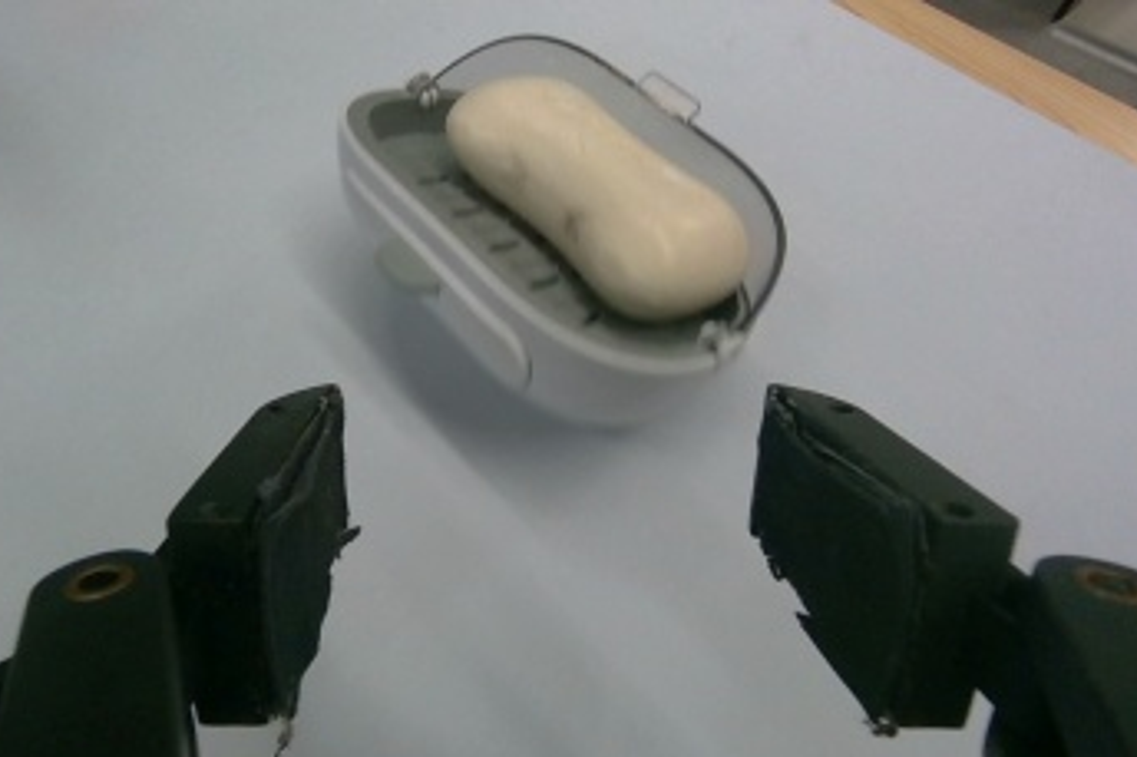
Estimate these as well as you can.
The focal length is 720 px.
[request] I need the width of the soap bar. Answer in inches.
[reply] 1.4
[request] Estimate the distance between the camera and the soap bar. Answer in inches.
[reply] 6.7
